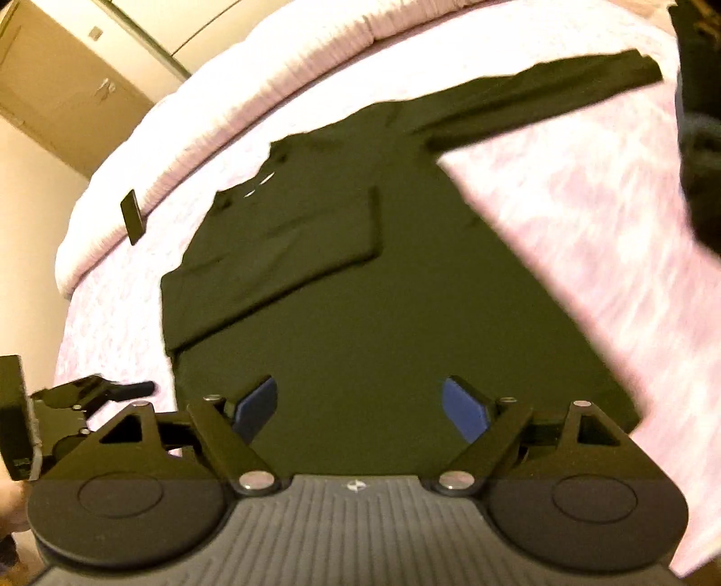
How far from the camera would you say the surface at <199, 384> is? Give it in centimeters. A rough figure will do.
47cm, roughly.

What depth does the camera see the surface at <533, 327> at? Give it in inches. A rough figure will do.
It's 11in away.

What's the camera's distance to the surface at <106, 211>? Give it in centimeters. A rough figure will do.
Depth: 86cm.

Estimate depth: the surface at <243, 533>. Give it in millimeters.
Around 43mm.

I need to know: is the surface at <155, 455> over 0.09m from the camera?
no

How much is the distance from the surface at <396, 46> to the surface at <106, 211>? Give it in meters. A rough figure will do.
The distance is about 0.99m.

